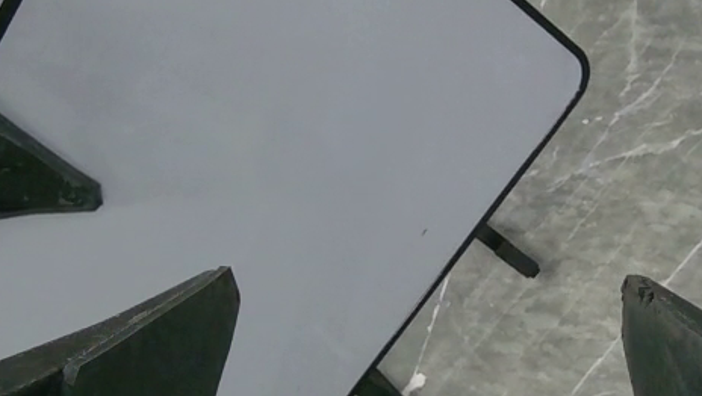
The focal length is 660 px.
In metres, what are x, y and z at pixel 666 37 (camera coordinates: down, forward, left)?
(-0.121, 0.464, -0.236)

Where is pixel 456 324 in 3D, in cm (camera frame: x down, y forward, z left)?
(9.9, 50.8, -8.3)

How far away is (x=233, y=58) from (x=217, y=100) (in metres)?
0.02

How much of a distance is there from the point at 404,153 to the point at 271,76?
9.2 cm

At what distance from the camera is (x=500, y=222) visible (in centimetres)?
50.8

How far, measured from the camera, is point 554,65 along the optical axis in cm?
38.9

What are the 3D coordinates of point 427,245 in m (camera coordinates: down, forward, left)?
(0.031, 0.430, -0.051)

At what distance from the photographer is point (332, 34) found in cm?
33.8

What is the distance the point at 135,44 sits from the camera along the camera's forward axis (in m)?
0.32

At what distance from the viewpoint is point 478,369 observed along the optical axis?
0.49 m

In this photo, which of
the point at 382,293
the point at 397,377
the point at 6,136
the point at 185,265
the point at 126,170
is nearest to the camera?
the point at 6,136

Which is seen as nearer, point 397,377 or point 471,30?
point 471,30

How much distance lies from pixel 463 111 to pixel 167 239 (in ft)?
0.59

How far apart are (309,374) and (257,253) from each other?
0.11 m

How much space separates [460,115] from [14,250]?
0.24 meters

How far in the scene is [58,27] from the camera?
0.30 meters

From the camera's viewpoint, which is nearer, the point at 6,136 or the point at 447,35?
the point at 6,136

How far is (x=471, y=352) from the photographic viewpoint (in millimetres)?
494

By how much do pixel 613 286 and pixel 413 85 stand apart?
0.21 metres

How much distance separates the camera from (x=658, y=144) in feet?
1.47

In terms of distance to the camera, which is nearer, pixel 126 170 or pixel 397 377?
pixel 126 170

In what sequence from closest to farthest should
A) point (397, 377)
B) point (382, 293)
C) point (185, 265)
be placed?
1. point (185, 265)
2. point (382, 293)
3. point (397, 377)

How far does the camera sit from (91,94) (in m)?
0.32
